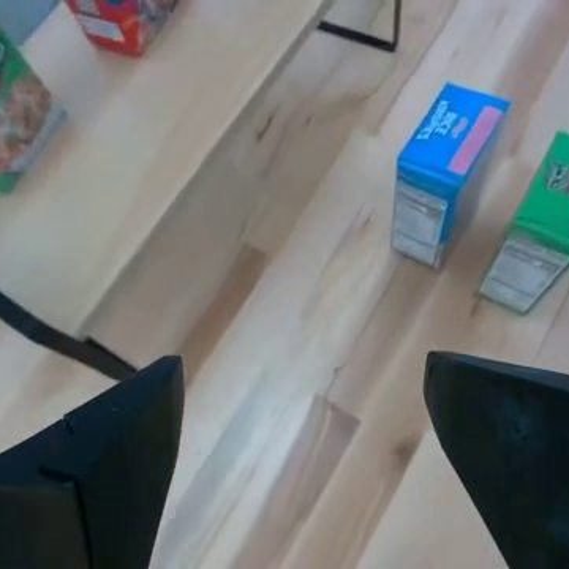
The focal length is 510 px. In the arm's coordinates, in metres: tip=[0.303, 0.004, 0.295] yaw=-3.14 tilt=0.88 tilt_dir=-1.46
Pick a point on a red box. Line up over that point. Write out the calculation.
Red box: pixel (119, 29)
Where the gripper would land: (326, 520)
Error right in the picture ≈ -0.115 m
Error up in the picture ≈ 0.277 m
Picture right, in the arm's axes = (cos(yaw), sin(yaw)) = (cos(-3.14), sin(-3.14)) = (-1.000, -0.002)
Picture up, in the arm's axes = (-sin(yaw), cos(yaw)) = (0.002, -1.000)
Move = error right · picture right + error up · picture up = -0.115 · (-1.000, -0.002) + 0.277 · (0.002, -1.000) = (0.116, -0.277) m
Goal = tip + move = (0.303, 0.004) + (0.116, -0.277) = (0.419, -0.273) m
Length of the move = √(0.116² + (-0.277)²) = 0.300 m
Lined up before moving (within 0.02 m)? 0.300 ≥ 0.02, so no
